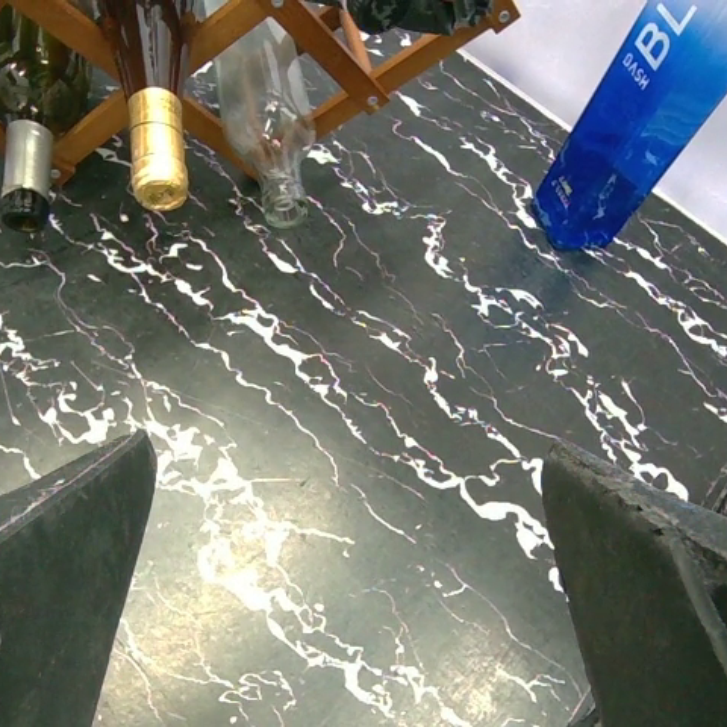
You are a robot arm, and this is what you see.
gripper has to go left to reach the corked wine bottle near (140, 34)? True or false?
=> true
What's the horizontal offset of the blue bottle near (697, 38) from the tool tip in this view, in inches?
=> right: 8.6 in
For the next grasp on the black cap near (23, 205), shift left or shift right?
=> left
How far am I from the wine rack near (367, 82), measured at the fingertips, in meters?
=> around 0.388 m
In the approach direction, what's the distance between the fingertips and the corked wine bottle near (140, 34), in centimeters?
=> around 30.6 cm
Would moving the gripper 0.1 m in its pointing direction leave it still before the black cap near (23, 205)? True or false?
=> true
